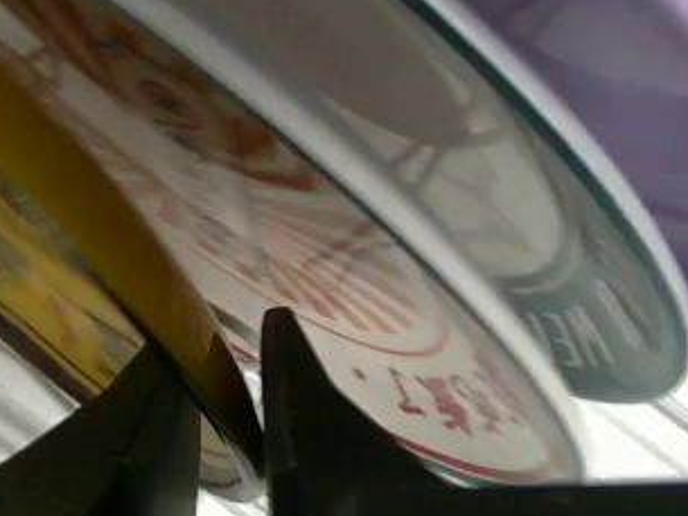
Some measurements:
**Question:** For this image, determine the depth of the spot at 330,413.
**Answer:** about 3.9 inches

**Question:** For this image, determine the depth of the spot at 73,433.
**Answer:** about 3.6 inches

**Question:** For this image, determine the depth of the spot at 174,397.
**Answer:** about 4.3 inches

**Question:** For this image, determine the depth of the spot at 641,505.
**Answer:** about 1.4 inches

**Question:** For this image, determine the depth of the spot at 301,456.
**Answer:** about 3.4 inches

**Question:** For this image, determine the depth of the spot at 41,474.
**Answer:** about 3.2 inches

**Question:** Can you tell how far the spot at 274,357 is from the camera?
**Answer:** about 4.7 inches

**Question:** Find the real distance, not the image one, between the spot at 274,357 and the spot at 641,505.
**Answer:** about 3.4 inches

